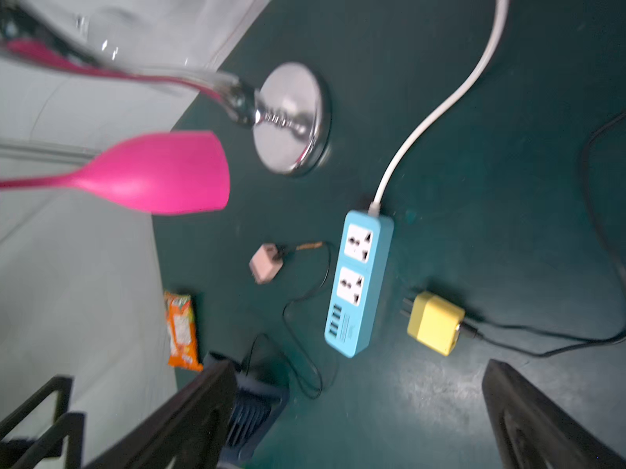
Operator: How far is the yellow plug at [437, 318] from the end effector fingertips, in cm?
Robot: 18.5
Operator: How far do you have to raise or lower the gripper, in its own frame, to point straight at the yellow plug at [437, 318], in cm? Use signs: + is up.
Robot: -9.8
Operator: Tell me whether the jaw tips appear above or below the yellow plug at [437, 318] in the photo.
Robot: Below.
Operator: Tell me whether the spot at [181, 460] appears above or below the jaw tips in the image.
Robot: Below.
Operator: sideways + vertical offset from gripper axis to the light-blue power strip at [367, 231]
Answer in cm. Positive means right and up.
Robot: 1.7, -4.5
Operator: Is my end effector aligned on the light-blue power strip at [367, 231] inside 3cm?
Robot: No.
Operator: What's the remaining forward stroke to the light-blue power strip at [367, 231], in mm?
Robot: 200
